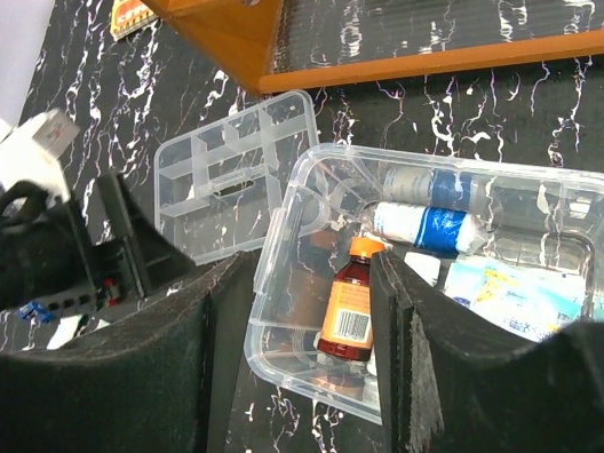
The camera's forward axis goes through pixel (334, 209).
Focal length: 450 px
In the camera's frame, with x right, y down, z forward, what is the (x, y, z) position of the orange label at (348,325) in centimeters? (1.1, 9.2, 35.6)
